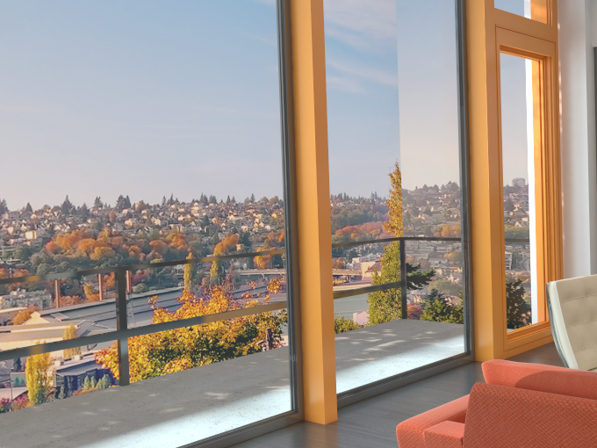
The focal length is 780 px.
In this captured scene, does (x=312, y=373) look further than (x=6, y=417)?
Yes

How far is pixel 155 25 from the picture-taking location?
156 inches

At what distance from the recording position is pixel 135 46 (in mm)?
3867

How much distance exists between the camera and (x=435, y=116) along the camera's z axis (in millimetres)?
5739

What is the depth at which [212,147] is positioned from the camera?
4213 mm

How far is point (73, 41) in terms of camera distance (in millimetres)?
3628

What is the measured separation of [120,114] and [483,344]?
3.52 metres

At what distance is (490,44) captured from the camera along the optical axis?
5.94 meters

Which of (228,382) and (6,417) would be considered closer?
(6,417)

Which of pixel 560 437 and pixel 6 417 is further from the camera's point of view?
pixel 6 417

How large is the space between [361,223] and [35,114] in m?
2.31

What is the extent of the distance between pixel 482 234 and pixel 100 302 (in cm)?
328

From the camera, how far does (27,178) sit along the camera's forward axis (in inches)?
137

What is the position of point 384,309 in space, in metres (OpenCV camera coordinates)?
(0.59, 0.59, 5.30)

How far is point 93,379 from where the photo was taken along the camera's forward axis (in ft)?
12.1

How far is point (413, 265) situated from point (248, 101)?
1.88 metres

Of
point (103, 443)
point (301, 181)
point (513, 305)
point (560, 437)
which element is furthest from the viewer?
point (513, 305)

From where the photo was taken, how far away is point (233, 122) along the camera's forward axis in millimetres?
4324

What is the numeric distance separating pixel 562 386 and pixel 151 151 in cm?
250

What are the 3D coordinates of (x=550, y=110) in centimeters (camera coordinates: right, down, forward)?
(221, -100, 674)

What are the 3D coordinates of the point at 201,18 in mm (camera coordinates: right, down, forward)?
(-513, -1092, 4161)

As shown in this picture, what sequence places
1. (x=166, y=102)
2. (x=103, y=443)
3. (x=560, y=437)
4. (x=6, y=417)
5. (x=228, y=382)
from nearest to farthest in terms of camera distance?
1. (x=560, y=437)
2. (x=6, y=417)
3. (x=103, y=443)
4. (x=166, y=102)
5. (x=228, y=382)

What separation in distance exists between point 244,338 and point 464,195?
2.44m
